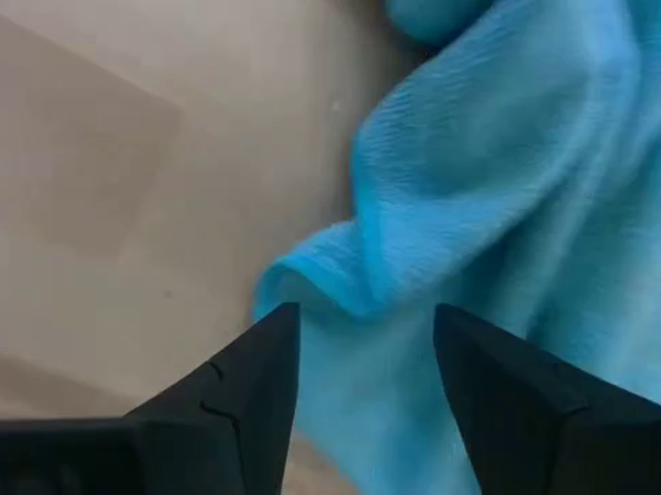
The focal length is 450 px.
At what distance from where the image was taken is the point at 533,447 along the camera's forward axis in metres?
0.065

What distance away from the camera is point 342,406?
0.138 m

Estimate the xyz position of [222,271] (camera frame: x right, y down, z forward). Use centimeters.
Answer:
(-3.0, 0.7, 12.5)

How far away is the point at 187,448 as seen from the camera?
1.57 inches

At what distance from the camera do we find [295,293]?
0.409 ft

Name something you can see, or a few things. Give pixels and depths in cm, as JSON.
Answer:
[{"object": "blue cloth", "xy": [518, 206], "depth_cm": 11.1}]

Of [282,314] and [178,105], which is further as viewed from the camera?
[178,105]

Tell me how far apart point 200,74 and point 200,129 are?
0.014 meters

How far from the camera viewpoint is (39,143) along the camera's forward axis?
0.353 feet

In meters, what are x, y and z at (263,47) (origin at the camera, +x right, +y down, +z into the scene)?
(-0.018, -0.053, 0.118)

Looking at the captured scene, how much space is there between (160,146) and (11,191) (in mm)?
36

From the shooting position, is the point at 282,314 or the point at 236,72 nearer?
the point at 282,314

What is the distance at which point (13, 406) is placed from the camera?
11.5 centimetres

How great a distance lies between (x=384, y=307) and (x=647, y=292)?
0.082 meters

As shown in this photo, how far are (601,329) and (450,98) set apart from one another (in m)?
0.081

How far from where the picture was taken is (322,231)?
0.122 m

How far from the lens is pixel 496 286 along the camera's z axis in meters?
0.127
